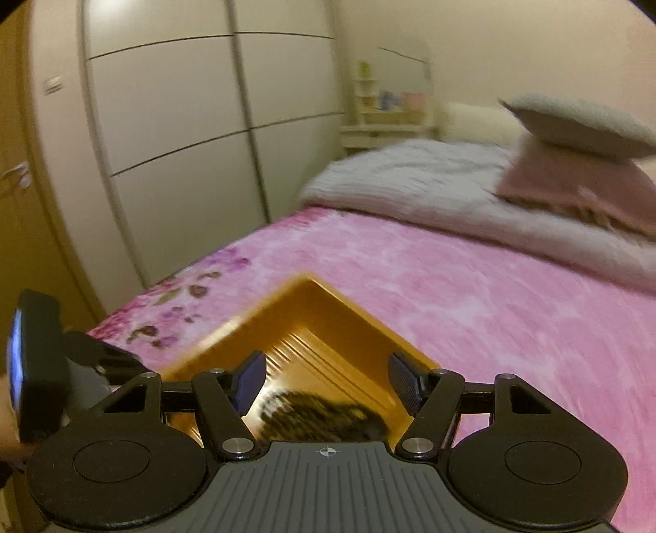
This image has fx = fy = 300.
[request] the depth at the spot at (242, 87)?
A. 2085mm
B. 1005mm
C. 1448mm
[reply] C
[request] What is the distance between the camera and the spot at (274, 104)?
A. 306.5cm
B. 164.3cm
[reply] B
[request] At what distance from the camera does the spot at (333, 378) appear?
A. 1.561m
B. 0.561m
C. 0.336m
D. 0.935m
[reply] C
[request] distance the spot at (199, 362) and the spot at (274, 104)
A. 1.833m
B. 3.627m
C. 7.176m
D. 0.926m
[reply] A
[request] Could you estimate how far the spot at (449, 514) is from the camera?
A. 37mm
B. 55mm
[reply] A
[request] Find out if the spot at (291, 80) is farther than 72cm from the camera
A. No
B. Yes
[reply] B
